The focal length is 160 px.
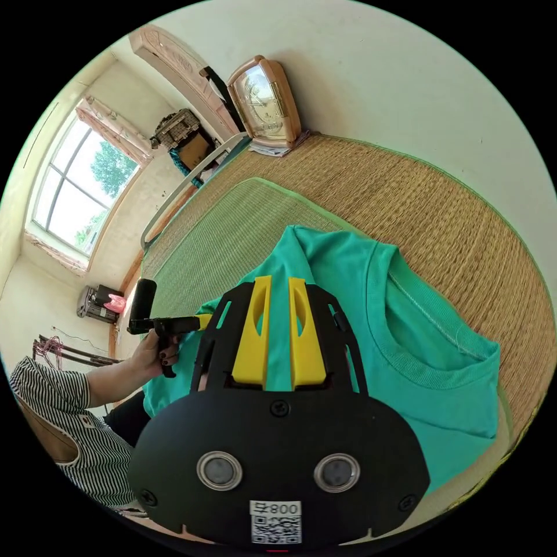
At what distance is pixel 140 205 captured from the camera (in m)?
1.807

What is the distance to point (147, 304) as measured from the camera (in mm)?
244

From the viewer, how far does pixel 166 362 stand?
0.230m

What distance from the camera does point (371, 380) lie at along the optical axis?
154mm

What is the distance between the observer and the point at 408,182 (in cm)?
21.0

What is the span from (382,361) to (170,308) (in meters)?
0.497

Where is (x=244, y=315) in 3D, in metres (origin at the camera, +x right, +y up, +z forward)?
(-0.018, -0.018, 0.085)

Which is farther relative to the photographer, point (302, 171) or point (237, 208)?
point (237, 208)

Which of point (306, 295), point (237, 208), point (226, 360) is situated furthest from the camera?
point (237, 208)

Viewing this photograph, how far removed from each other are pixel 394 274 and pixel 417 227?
0.318 ft

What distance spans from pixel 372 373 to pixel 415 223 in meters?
0.228

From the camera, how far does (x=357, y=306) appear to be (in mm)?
192

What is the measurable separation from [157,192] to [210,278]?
2.626 m

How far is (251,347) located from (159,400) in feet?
1.466

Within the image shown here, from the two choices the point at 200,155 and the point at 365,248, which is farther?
the point at 200,155

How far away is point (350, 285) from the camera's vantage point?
0.204m

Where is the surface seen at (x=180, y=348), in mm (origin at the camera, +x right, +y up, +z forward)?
(-217, -148, 305)

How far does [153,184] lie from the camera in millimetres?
1725

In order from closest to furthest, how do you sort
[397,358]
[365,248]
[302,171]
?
[397,358] → [365,248] → [302,171]

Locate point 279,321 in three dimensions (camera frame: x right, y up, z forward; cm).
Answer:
(0.2, -5.9, 23.7)

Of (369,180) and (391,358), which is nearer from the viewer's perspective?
(391,358)

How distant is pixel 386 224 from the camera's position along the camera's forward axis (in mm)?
214
